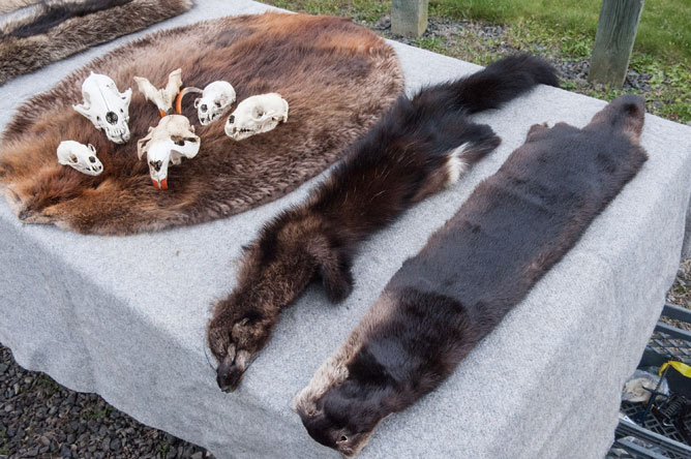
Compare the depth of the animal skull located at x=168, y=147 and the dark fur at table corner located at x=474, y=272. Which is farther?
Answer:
the animal skull
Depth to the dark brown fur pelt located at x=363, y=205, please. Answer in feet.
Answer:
approx. 4.4ft
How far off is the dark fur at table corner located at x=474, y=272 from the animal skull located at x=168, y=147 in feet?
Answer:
approx. 1.8ft
